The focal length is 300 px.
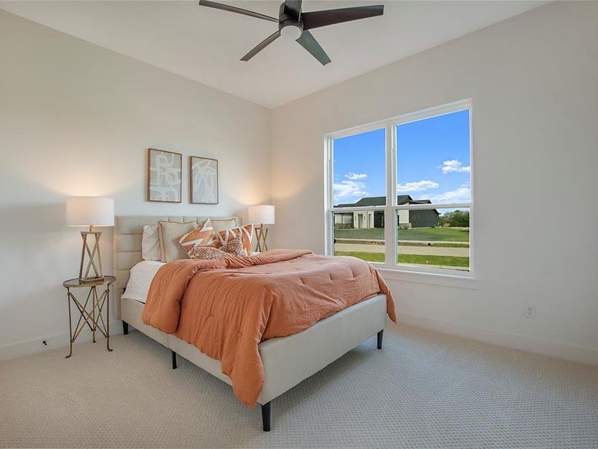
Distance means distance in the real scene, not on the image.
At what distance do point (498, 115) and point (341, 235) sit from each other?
2.12m

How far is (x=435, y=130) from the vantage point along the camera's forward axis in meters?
3.36

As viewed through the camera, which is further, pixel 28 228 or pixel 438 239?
pixel 438 239

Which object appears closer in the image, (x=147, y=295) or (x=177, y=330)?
(x=177, y=330)

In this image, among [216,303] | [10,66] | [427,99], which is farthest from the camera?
[427,99]

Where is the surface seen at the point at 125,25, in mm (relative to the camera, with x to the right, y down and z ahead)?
(-1543, -1767, 2640)

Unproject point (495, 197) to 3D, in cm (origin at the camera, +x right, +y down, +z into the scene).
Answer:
(181, -25, 289)

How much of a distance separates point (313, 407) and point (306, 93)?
3.74m

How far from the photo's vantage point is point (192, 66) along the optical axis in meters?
3.37

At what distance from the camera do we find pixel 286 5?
200cm

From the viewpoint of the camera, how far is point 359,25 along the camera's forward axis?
2733 millimetres

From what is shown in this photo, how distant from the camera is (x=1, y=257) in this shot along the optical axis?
2.39 metres

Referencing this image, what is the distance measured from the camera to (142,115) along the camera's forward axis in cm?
325

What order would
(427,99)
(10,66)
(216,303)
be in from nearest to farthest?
(216,303) → (10,66) → (427,99)

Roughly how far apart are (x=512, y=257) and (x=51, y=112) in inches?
170

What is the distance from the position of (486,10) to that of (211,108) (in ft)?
9.94

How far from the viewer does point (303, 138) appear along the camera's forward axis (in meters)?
4.33

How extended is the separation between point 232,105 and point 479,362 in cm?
400

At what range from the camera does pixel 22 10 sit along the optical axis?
7.93ft

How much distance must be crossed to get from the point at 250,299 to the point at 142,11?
8.32 ft

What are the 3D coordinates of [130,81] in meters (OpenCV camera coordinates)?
(-1.79, -1.51, 3.15)

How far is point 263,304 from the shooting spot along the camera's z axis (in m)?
1.67

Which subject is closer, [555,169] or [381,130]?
[555,169]
